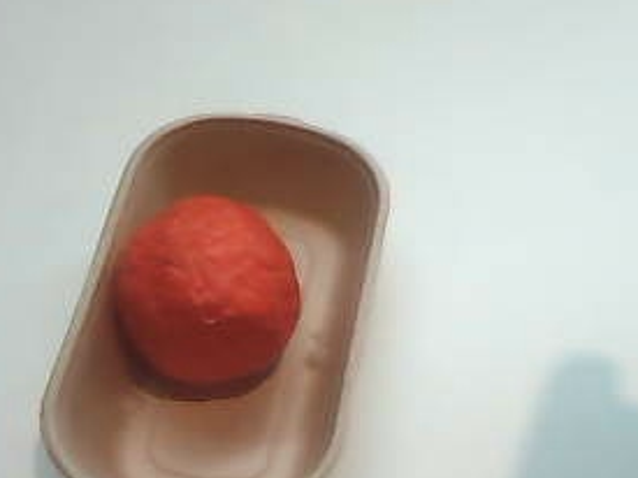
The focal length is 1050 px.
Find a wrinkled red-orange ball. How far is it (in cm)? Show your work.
Position in the image: (207, 274)
Edges: (185, 198), (226, 381)
Size in the image = sqrt((226 - 185)**2 + (381 - 198)**2) = 188 px
Physical size ~ 7.6 cm
Distance = focal length * physical size / size in the image = 1050 * 7.6 / 188 = 42.4 cm
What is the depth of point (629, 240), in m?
0.527
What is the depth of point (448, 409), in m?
0.465
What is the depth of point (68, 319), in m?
0.470
